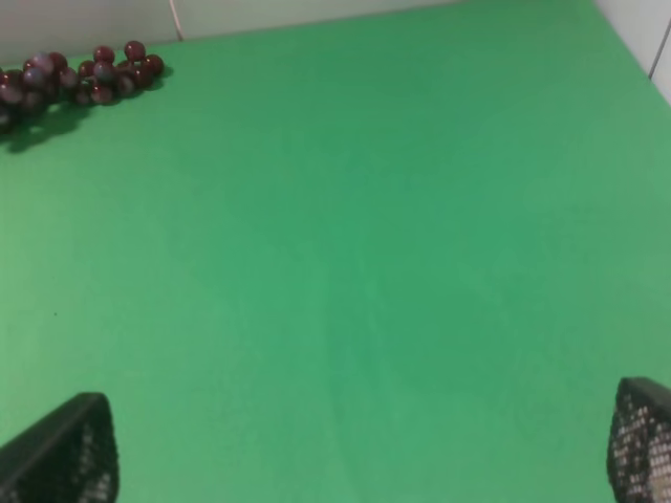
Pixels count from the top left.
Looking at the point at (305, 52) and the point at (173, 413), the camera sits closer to the point at (173, 413).
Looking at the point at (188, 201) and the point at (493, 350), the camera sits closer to the point at (493, 350).
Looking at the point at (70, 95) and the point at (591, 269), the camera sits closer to the point at (591, 269).
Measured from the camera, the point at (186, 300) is 42 cm away.
